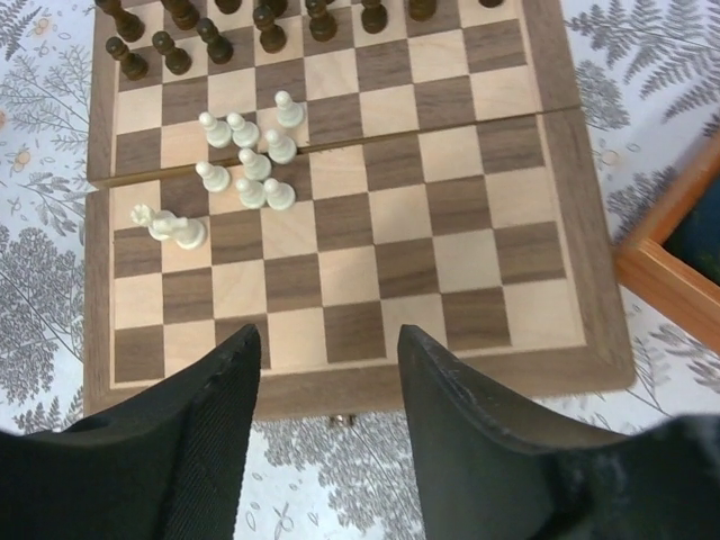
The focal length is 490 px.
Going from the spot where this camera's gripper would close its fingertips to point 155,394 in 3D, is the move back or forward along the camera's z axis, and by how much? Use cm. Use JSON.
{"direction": "back", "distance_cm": 6.4}

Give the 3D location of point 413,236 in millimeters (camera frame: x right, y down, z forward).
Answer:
(28, -17, 258)

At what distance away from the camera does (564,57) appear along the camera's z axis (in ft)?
0.874

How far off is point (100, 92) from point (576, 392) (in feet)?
1.075

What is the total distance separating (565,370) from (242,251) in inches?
6.95

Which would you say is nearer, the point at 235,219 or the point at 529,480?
the point at 529,480

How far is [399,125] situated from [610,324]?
14.8 centimetres

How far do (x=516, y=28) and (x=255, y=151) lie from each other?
16.1 centimetres

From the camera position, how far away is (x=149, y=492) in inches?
2.28

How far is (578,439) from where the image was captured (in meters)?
0.067

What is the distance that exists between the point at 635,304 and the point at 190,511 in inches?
9.99

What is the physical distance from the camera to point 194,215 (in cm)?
27.8

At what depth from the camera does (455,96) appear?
0.270 m

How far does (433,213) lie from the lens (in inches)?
10.20

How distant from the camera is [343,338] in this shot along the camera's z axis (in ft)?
0.830

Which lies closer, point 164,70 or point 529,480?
point 529,480

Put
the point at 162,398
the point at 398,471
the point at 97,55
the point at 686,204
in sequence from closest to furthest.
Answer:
1. the point at 162,398
2. the point at 686,204
3. the point at 398,471
4. the point at 97,55

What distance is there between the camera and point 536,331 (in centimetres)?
24.1

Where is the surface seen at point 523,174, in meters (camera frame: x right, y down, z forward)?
(0.084, -0.049, 0.256)

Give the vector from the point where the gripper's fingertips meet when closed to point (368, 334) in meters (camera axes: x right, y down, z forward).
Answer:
(0.013, 0.013, 0.103)

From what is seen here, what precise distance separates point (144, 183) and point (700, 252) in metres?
0.287

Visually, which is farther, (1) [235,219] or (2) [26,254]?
(2) [26,254]

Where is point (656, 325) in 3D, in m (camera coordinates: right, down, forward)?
(0.153, 0.029, 0.258)

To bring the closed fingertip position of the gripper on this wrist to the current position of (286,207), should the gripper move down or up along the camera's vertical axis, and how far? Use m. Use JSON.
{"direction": "up", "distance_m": 0.054}

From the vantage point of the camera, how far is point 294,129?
0.915 feet

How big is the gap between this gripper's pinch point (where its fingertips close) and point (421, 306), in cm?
11.0

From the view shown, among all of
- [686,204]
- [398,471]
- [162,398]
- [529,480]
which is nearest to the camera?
[529,480]
